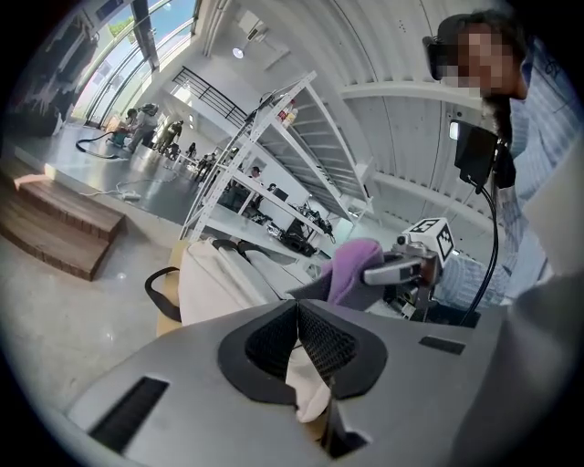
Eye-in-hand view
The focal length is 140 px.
How far from the camera would you say the surface at <353, 137> is?
a. 3.3 m
b. 1.3 m
c. 2.0 m
=> c. 2.0 m
How far from the camera would you say the surface at <356, 279> is?
=> 0.2 m.
How far from the camera would you say the surface at <401, 223> is?
a. 3.8 m
b. 2.5 m
c. 5.8 m
d. 1.6 m
=> a. 3.8 m
